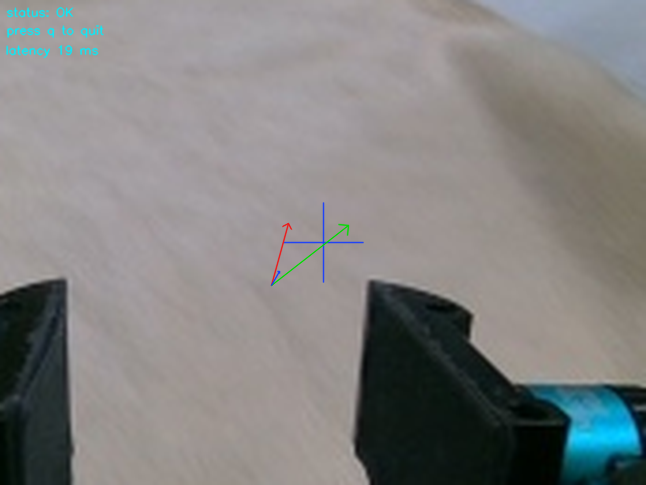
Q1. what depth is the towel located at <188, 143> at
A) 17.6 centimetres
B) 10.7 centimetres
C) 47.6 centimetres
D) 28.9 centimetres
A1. D

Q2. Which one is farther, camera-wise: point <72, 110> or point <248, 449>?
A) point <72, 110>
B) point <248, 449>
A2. A

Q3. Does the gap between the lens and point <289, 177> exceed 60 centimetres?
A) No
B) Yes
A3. A

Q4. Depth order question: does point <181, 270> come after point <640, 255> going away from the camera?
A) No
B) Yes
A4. A

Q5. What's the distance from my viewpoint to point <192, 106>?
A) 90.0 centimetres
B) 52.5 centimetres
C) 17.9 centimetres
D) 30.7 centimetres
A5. D

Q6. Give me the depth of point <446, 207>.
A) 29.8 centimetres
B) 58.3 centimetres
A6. A

